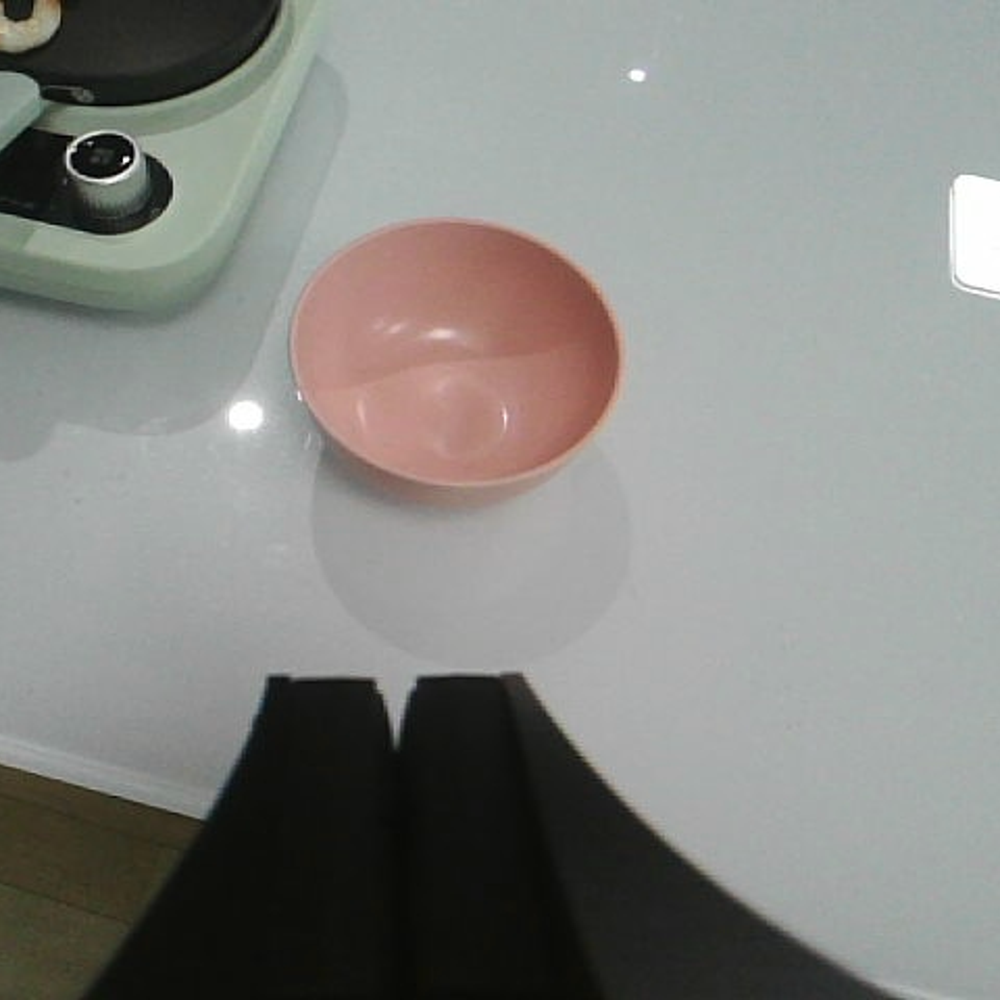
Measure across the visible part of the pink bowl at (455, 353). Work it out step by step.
Actual span ≈ 13.2 cm
Edges: (292, 353), (619, 353)
Apparent span = 619 − 292 = 327 px
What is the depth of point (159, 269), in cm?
42.3
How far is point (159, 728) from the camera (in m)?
0.386
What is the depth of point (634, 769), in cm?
38.4
